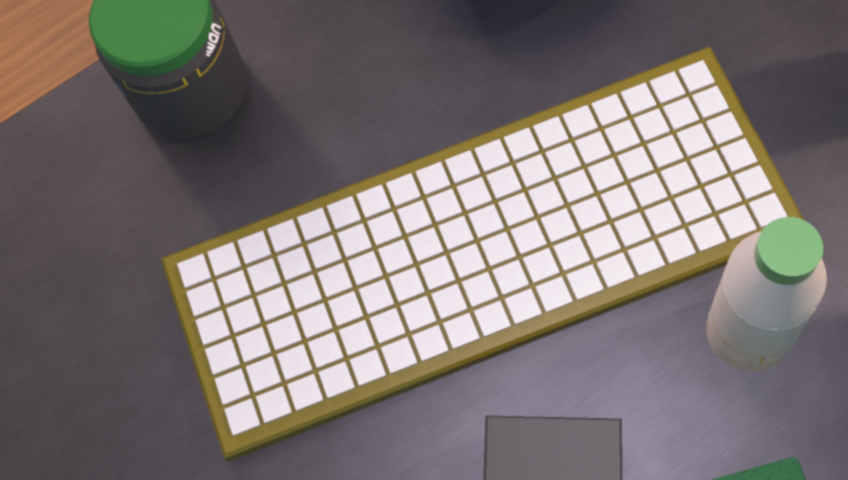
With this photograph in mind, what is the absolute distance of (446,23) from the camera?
0.814 meters

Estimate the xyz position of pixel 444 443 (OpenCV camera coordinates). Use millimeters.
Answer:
(12, 115, 715)

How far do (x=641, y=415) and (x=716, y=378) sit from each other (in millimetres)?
48

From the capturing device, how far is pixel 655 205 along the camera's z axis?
74.0 centimetres

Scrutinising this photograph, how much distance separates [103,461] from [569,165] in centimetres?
32.1

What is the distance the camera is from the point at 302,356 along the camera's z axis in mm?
724

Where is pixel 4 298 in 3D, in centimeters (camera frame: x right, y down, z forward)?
(-25.6, 3.6, 77.3)

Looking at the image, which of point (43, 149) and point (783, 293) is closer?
point (783, 293)

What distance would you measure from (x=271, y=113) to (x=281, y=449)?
0.706 feet

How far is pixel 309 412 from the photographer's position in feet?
2.344

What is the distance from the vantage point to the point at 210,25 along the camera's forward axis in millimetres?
731

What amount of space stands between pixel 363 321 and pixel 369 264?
35 mm

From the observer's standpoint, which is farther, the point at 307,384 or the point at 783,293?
the point at 307,384

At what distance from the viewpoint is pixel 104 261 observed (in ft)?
2.545

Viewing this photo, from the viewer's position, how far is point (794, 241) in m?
0.598

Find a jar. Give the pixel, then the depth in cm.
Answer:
(171, 62), 71.8 cm

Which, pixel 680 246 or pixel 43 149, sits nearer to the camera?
pixel 680 246

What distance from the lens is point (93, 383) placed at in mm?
748
